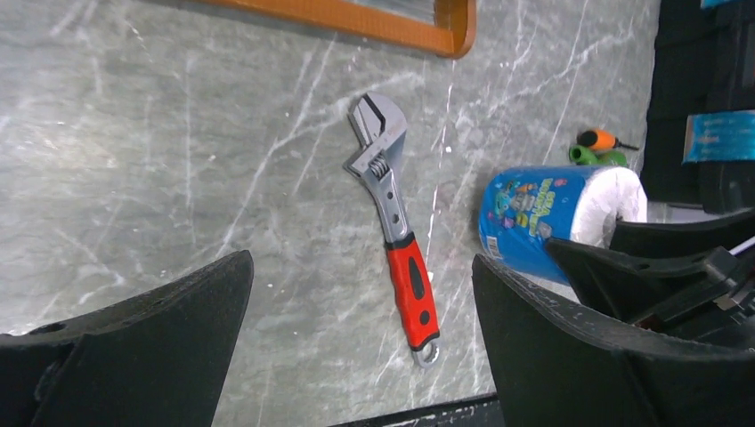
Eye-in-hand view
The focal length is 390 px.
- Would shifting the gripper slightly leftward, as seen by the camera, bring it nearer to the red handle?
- No.
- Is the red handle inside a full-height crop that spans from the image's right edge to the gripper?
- Yes.
